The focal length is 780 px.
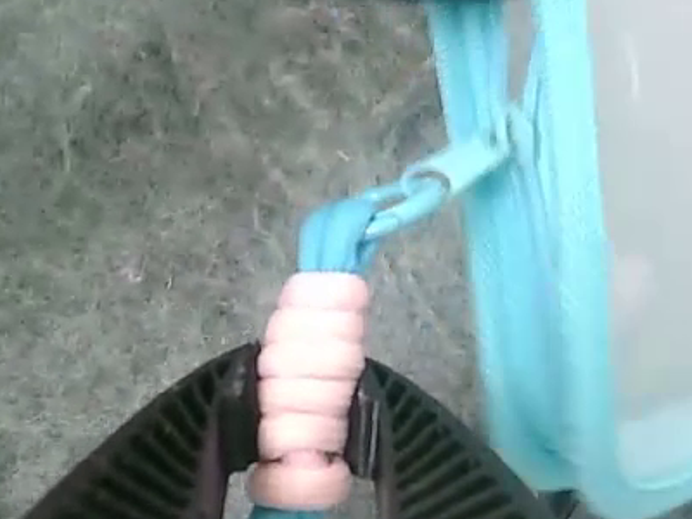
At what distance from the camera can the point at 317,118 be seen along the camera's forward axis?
0.23m

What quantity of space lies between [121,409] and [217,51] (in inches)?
4.10

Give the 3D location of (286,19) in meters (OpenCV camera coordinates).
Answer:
(-0.017, -0.070, 0.229)

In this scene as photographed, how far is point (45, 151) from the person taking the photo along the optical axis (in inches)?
8.43

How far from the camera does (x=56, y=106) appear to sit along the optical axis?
8.48 inches

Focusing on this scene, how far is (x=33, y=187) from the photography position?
0.21 metres

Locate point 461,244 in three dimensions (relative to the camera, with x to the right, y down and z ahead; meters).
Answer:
(0.035, -0.004, 0.234)

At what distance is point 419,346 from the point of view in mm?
230

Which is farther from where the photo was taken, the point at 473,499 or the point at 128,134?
the point at 128,134

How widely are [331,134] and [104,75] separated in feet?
0.21

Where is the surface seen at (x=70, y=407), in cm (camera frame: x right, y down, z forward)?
(-7.4, 4.0, 21.2)

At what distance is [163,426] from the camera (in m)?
0.11

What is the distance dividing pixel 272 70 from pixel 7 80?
0.07 metres

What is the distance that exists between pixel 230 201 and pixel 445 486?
139 millimetres

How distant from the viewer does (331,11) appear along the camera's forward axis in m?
0.23

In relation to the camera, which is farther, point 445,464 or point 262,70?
point 262,70

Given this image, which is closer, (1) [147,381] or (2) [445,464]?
(2) [445,464]

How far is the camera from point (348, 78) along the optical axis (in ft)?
0.76

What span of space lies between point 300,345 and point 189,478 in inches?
1.21

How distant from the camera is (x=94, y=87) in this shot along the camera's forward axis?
0.713ft
